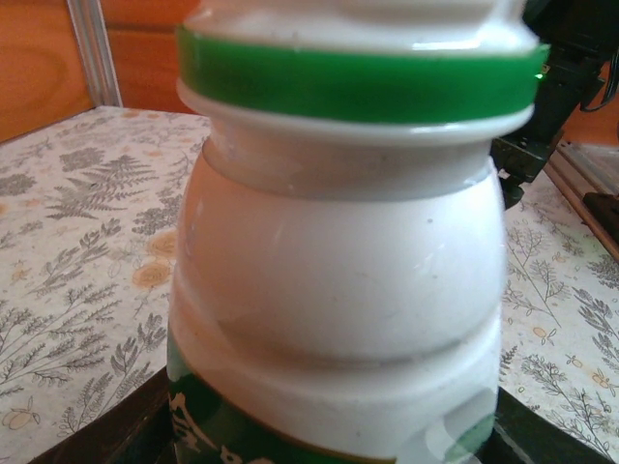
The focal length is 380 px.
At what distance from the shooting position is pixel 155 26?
623mm

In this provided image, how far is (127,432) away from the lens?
5.9cm

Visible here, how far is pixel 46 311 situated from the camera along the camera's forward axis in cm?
25.3

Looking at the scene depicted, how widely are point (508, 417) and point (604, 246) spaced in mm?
382

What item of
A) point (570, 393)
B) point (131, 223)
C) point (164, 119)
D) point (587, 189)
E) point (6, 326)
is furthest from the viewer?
point (164, 119)

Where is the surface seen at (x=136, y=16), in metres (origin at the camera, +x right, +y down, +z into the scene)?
(-0.288, -0.356, 0.621)

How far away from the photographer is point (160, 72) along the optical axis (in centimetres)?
65.9

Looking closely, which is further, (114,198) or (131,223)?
(114,198)

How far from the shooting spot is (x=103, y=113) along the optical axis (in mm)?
619

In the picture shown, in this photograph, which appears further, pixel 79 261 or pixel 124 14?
pixel 124 14

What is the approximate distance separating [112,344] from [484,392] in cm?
23.2

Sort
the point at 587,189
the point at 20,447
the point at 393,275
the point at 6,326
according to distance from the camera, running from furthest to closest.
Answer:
the point at 587,189
the point at 6,326
the point at 20,447
the point at 393,275

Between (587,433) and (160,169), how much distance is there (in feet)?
1.474

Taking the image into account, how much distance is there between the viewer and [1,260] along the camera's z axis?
0.969ft

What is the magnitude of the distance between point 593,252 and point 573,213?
0.078 meters

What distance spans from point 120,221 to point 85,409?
0.193 meters

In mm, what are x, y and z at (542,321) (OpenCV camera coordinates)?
(166, 65, 267)

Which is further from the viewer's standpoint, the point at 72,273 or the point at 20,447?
the point at 72,273

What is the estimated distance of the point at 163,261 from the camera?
0.997 feet

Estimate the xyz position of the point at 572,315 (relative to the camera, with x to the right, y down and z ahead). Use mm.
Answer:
(192, 62, 273)

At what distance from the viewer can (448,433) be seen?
0.060m

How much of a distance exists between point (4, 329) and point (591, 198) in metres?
0.541

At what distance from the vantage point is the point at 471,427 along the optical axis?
6.3cm
